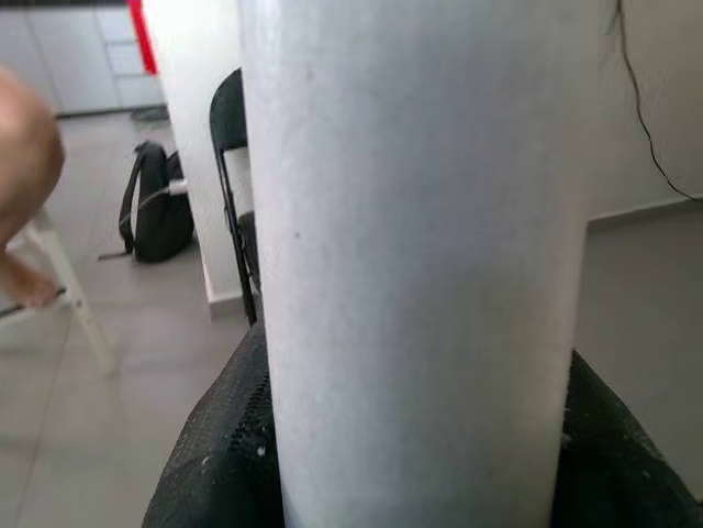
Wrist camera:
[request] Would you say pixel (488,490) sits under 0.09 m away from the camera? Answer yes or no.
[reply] yes
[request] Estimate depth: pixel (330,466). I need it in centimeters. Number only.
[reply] 5.6
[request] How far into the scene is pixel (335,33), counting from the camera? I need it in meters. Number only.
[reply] 0.049
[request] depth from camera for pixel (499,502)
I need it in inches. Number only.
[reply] 2.3
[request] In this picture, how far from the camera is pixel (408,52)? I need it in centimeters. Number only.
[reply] 4.8
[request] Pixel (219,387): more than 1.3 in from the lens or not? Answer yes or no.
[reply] yes
